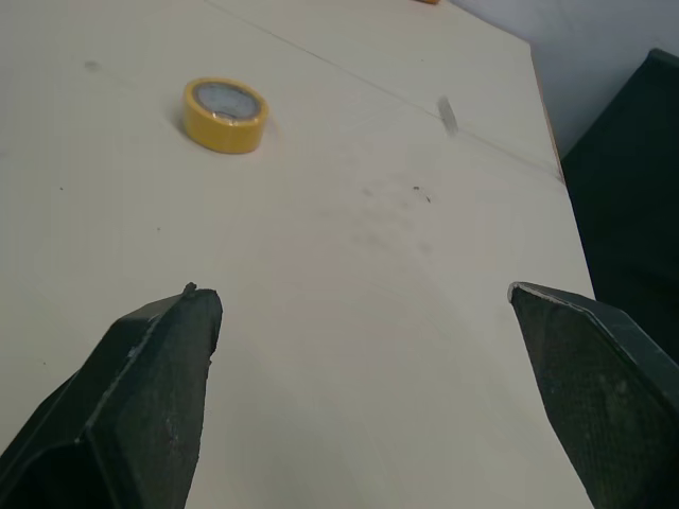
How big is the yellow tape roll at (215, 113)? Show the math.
Actual size ≈ 4.3 cm
Edges: (184, 110), (265, 120)
Size in the image = sqrt((265 - 184)^2 + (120 - 110)^2) = 82 px
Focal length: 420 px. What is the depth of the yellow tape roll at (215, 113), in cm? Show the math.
Depth = focal length * actual size / size in the image = 420 * 4.3 / 82 = 22.0 cm
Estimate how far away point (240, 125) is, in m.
0.228
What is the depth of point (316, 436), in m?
0.134
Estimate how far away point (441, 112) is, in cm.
37.8
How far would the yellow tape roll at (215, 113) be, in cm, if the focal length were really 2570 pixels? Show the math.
Depth = focal length * actual size / size in the image = 2570 * 4.3 / 82 = 134.8 cm
